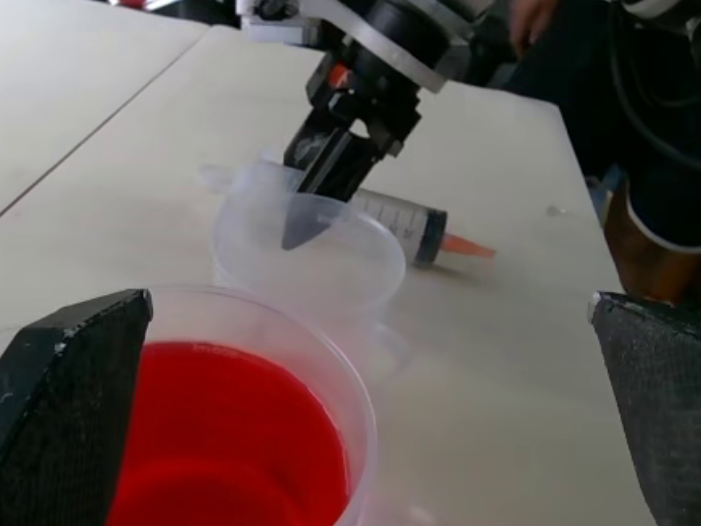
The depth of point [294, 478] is 19 centimetres.
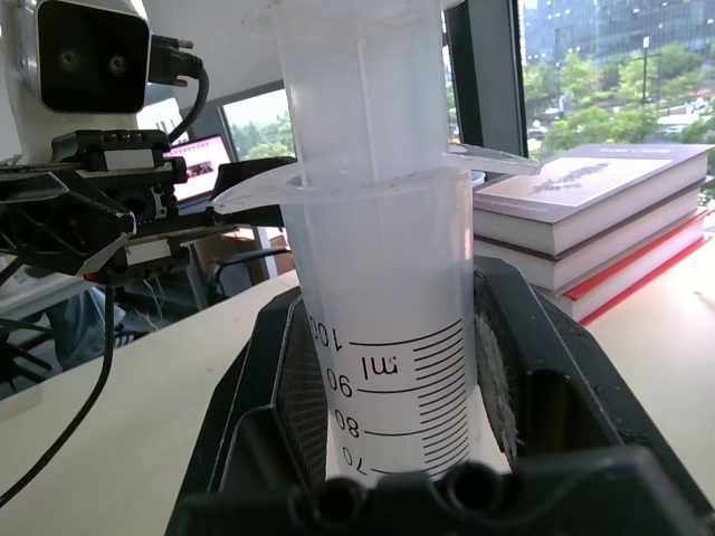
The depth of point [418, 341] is 8 centimetres.
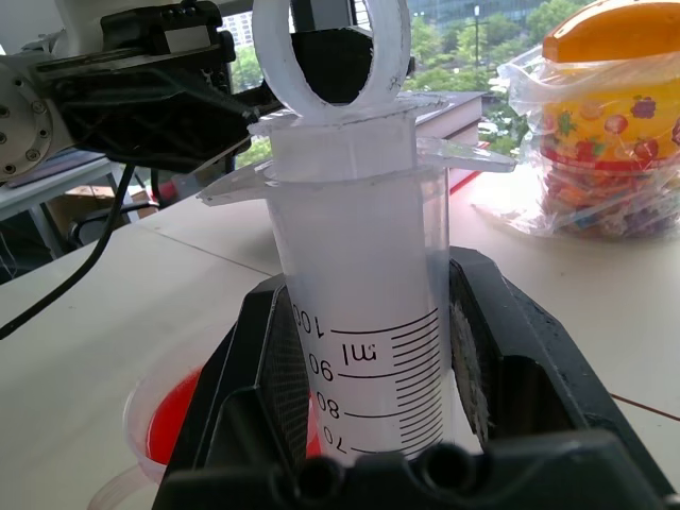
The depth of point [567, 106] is 34 centimetres.
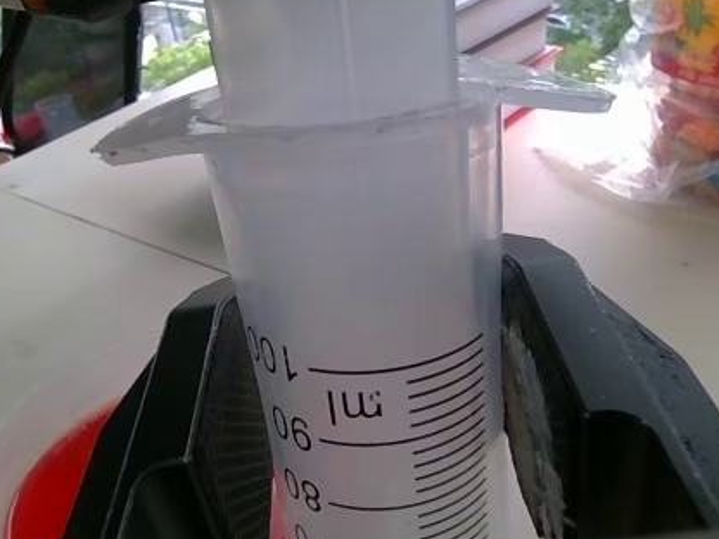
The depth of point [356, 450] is 8 centimetres.
